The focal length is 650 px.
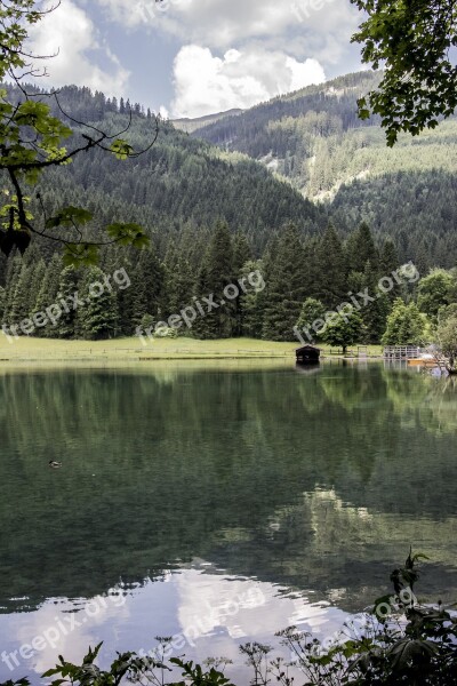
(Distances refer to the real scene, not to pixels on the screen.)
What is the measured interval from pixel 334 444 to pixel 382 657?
67.5ft

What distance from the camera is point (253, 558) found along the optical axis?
477 inches

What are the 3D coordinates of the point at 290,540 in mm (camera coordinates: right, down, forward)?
(1270, 4021, 13195)

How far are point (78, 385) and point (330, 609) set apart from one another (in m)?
43.7

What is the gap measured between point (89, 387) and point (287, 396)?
54.6 feet

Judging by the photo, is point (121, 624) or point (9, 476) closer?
point (121, 624)

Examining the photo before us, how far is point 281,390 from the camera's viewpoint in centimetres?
4628

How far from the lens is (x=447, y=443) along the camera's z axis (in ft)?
80.4

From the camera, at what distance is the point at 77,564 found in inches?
466

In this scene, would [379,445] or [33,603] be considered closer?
[33,603]

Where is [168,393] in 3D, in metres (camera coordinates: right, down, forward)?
(-4.09, 3.47, 44.09)

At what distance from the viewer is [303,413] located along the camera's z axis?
112ft

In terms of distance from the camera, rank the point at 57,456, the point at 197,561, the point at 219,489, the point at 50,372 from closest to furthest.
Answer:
the point at 197,561
the point at 219,489
the point at 57,456
the point at 50,372

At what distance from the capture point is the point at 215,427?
1164 inches

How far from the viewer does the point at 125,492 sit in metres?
17.4

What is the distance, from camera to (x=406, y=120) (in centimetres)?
981

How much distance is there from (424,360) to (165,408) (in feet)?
169

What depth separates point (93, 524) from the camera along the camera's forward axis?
566 inches

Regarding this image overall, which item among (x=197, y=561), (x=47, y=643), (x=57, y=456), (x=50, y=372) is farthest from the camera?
(x=50, y=372)

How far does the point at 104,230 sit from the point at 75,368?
71.7m

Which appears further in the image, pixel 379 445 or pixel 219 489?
pixel 379 445

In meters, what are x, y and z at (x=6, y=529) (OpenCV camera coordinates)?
(-4.80, 4.03, 13.96)

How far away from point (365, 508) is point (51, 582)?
797cm
